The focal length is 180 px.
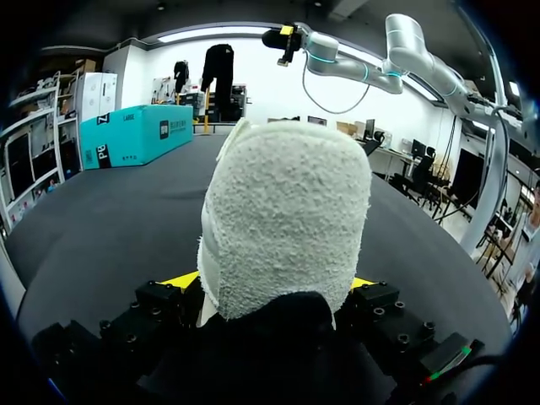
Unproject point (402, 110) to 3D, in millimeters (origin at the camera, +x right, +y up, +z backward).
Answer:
(3107, 2235, -2764)

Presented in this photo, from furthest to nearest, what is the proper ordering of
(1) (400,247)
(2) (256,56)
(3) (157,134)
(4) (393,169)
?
(4) (393,169)
(2) (256,56)
(3) (157,134)
(1) (400,247)

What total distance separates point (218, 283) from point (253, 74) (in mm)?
3338

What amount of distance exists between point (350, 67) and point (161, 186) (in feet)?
2.47

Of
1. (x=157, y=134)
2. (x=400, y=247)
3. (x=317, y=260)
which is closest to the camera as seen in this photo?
(x=317, y=260)

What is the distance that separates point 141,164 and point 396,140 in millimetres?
4522

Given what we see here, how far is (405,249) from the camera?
0.18 metres

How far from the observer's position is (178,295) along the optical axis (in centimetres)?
6.6

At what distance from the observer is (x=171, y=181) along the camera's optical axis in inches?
11.42

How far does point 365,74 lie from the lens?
1.632ft

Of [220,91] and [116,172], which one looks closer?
[116,172]

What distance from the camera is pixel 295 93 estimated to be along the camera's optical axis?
265.6 cm

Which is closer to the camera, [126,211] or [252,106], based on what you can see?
[126,211]

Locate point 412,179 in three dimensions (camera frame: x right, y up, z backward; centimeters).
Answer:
(243.6, 46.9, -226.4)

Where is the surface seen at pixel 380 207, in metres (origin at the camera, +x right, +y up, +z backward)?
(0.211, 0.000, -0.289)

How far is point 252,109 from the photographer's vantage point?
9.019 feet

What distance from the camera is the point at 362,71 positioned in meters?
0.49

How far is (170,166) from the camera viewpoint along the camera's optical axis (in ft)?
1.19

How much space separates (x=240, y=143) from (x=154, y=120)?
48.2 cm

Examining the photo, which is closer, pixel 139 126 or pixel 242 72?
pixel 139 126

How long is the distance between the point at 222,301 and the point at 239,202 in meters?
0.04

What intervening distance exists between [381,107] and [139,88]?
4.93 metres

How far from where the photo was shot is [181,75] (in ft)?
5.91
